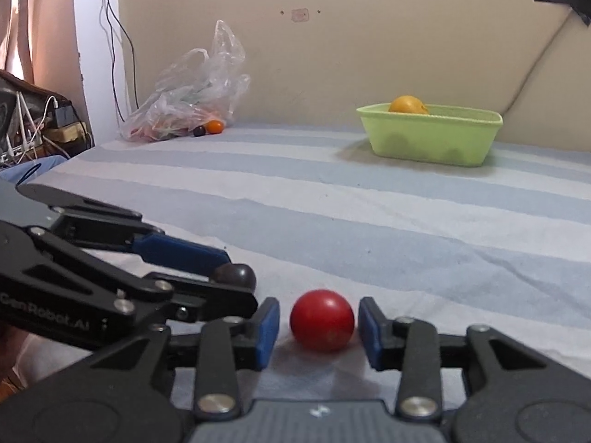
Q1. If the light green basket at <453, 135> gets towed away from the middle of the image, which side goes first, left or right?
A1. right

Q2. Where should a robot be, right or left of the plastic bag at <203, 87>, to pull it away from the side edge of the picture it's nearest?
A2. right

